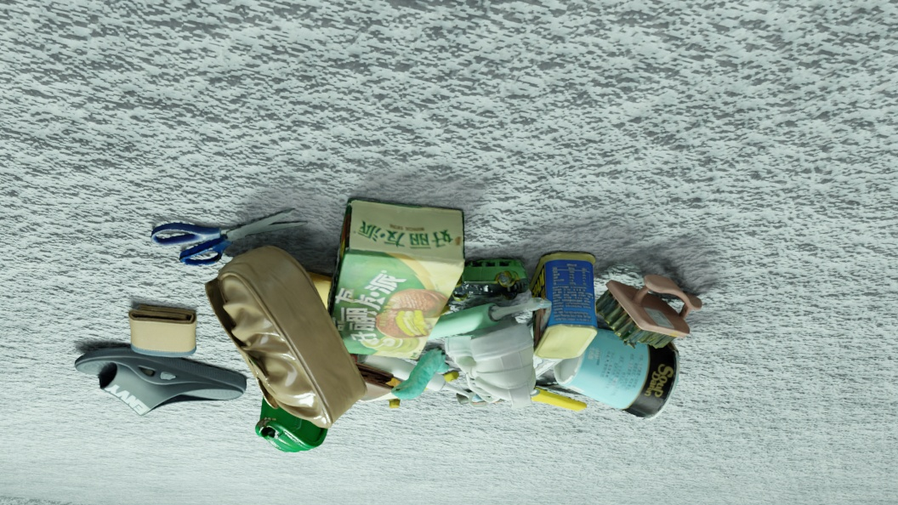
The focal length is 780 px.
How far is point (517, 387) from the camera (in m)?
1.18
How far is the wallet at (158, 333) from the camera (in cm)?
104.6
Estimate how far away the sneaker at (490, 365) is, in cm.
89.1
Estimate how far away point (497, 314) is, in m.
0.85
